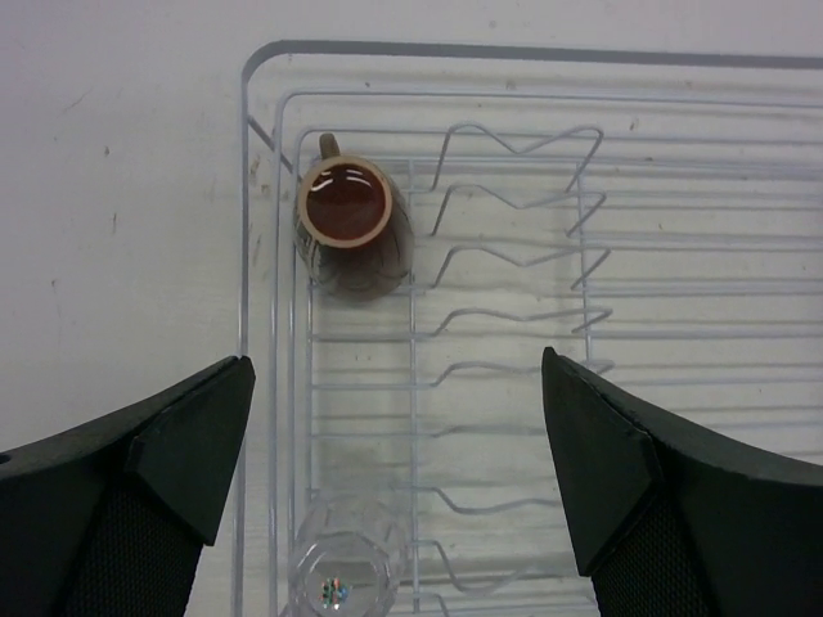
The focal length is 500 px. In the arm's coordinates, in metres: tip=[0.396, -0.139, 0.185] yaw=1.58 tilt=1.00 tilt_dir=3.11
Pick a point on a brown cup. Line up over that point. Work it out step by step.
Brown cup: at (352, 228)
Where the gripper would land: (384, 393)
Offset right in the image ≈ -0.016 m
Offset up in the image ≈ 0.070 m
Image right, in the arm's axes = (cos(yaw), sin(yaw)) = (cos(1.58), sin(1.58)) = (-0.009, 1.000)
Image up, in the arm's axes = (-sin(yaw), cos(yaw)) = (-1.000, -0.009)
Move = offset right * image right + offset up * image up = -0.016 * (-0.009, 1.000) + 0.070 * (-1.000, -0.009) = (-0.070, -0.017) m
New position = tip + move = (0.396, -0.139) + (-0.070, -0.017) = (0.326, -0.156) m
Distance to move = sqrt((-0.070)^2 + (-0.017)^2) = 0.072 m
Lined up before moving (within 0.02 m)? 0.072 >= 0.02, so no
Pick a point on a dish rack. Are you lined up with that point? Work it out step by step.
Dish rack: at (615, 211)
Where the gripper would land: (384, 393)
Offset right in the image ≈ 0.155 m
Offset up in the image ≈ 0.123 m
Image right, in the arm's axes = (cos(yaw), sin(yaw)) = (cos(1.58), sin(1.58)) = (-0.009, 1.000)
Image up, in the arm's axes = (-sin(yaw), cos(yaw)) = (-1.000, -0.009)
Move = offset right * image right + offset up * image up = 0.155 * (-0.009, 1.000) + 0.123 * (-1.000, -0.009) = (-0.124, 0.154) m
New position = tip + move = (0.396, -0.139) + (-0.124, 0.154) = (0.272, 0.015) m
Distance to move = sqrt((-0.124)^2 + 0.154^2) = 0.198 m
Lined up (within 0.02 m)? 0.198 >= 0.02, so no
